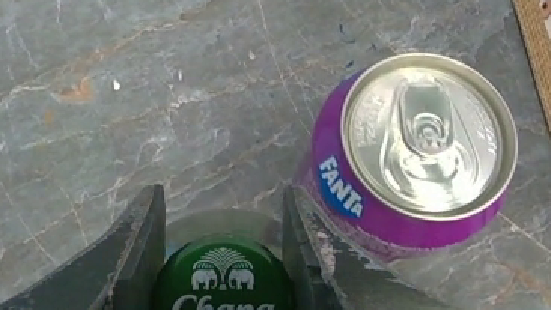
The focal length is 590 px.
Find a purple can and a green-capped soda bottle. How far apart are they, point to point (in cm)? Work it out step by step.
Purple can: at (414, 136), depth ≈ 17.7 cm
Green-capped soda bottle: at (223, 289), depth ≈ 10.5 cm
Difference across the image ≈ 6.2 cm
Depth difference = 17.7 − 10.5 = 7.2 cm
Total distance = √(difference across the image² + depth difference²) = √(6.2² + 7.2²) = 9.5 cm
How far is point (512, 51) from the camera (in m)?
0.32
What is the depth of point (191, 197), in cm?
28.4
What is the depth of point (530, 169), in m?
0.29
